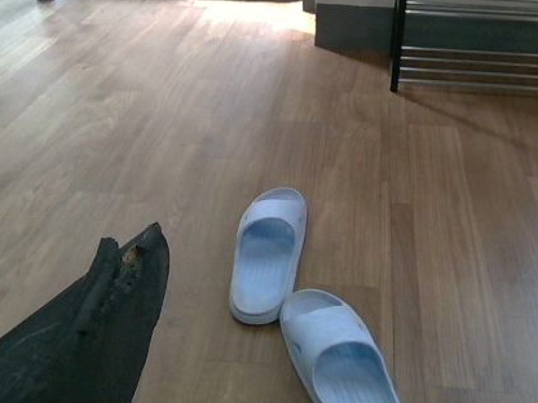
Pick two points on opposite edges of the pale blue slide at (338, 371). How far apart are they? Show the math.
Physical size ≈ 8.8 cm
Edge pixels: (305, 388), (379, 351)
Apparent size = √((379 − 305)² + (388 − 351)²) = 83 px
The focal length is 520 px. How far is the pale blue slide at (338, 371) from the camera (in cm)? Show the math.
Distance = focal length × physical size / apparent size = 520 × 8.8 / 83 = 55.1 cm
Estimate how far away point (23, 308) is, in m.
0.673
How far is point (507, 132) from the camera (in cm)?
102.1
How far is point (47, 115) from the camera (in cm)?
107.8
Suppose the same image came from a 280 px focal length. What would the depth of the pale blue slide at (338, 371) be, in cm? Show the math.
Distance = focal length × physical size / apparent size = 280 × 8.8 / 83 = 29.7 cm
